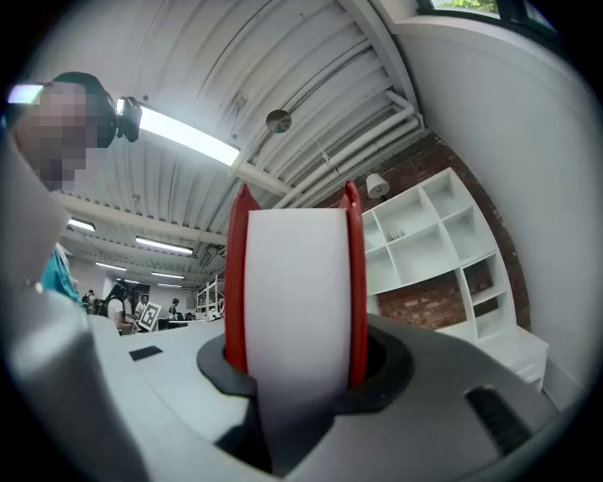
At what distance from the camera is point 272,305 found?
6.8 cm

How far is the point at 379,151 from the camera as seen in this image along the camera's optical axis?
1.220 meters

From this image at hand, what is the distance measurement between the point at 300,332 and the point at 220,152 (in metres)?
1.436

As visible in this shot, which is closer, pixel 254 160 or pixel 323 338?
pixel 323 338

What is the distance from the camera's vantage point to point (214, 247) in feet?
10.900

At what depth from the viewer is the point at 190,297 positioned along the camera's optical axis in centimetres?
418.2

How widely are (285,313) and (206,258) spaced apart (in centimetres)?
404.6

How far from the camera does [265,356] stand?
0.062 metres

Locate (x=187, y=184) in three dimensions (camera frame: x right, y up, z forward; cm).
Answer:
(-161.1, 74.8, 159.5)

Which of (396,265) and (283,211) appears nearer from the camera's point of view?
(283,211)

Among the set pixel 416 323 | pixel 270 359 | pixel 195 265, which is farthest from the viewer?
pixel 195 265

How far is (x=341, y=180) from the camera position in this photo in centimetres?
152.5

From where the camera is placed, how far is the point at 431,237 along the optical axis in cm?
88.7

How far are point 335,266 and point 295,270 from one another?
21 mm

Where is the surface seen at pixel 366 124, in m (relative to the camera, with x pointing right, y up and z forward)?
(0.702, 1.259, 1.246)

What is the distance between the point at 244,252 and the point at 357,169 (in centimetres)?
164.5

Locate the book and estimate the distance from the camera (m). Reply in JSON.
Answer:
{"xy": [298, 292], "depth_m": 0.069}

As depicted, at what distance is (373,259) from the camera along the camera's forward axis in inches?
47.47
